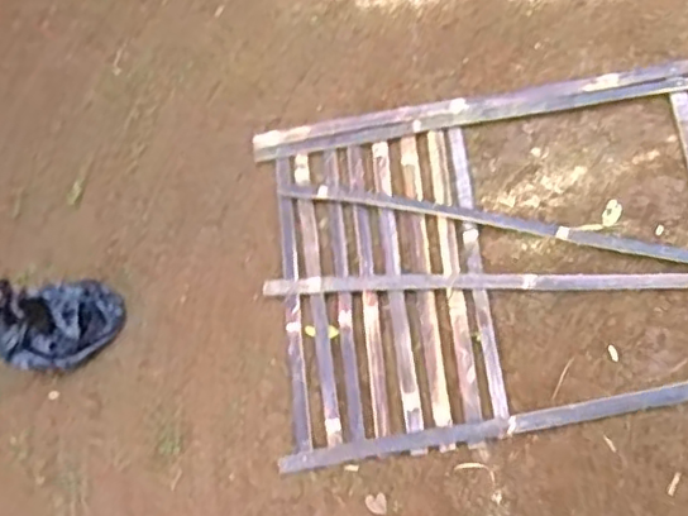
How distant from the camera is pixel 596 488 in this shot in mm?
1193

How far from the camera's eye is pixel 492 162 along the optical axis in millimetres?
1424

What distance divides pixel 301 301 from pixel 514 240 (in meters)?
0.413

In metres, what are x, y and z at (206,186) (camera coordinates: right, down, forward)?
(-0.255, -0.139, 1.559)

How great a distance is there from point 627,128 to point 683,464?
0.649 meters

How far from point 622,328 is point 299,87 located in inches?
32.18

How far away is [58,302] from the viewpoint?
143.5cm

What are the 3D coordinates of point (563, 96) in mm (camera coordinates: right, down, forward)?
(438, -321, 1416)

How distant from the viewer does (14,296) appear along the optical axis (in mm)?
1425

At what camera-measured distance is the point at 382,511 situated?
1285 millimetres

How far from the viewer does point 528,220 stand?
137.0 cm

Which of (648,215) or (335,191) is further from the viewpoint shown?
(335,191)

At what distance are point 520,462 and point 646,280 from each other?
1.314 feet

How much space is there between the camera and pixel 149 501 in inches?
54.83

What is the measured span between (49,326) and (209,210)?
13.53 inches

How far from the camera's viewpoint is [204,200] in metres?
1.549

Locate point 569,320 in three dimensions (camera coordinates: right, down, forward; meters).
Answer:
(0.412, 0.114, 1.288)

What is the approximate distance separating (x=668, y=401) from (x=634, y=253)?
275 millimetres

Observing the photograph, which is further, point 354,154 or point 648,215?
point 354,154

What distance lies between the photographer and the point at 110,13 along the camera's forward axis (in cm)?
172.7
